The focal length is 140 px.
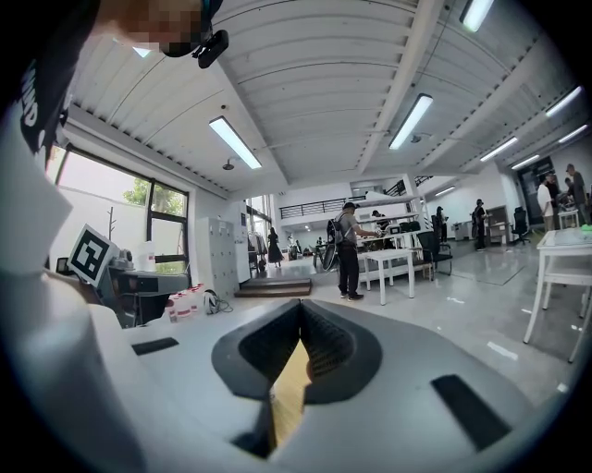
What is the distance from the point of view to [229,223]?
3369 mm

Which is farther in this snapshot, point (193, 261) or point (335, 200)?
point (335, 200)

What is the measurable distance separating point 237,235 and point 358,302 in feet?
10.862

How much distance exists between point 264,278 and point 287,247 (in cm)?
202.7

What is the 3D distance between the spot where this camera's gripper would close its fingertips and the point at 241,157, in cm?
245.0

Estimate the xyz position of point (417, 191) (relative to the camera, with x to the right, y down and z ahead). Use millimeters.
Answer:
(3263, -1168, 3126)

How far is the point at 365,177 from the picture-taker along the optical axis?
3.421 m

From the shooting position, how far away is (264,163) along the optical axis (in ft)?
9.305

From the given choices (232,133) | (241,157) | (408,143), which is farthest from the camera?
(408,143)

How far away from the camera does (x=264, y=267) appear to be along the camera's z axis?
198.81 inches

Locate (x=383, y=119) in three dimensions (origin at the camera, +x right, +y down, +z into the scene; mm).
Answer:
(1302, -1795, 1630)

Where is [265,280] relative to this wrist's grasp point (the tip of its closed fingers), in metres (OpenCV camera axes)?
(-0.964, 1.233, 3.528)

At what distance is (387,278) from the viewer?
113.79 inches

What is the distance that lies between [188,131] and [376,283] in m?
4.544

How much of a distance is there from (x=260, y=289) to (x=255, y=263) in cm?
166.7

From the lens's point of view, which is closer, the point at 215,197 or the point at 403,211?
the point at 215,197

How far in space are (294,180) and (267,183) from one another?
0.776 metres

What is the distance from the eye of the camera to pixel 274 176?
139.17 inches

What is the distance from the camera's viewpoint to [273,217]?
5.432 metres

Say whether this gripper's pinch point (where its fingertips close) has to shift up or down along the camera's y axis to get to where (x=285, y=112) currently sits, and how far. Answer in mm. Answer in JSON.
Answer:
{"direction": "up", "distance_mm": 1794}

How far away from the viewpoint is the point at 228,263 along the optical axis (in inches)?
121.09

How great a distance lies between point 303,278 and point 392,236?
2.362 meters

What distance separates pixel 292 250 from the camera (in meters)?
5.653

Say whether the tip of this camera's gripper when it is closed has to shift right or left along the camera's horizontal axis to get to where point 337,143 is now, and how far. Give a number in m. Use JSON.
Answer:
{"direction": "right", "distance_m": 0.727}

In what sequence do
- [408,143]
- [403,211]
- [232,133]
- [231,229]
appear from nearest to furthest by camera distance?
[232,133], [408,143], [231,229], [403,211]

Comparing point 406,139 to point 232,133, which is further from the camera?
point 406,139

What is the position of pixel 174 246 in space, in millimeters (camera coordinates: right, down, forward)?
(-2759, 279, 2427)
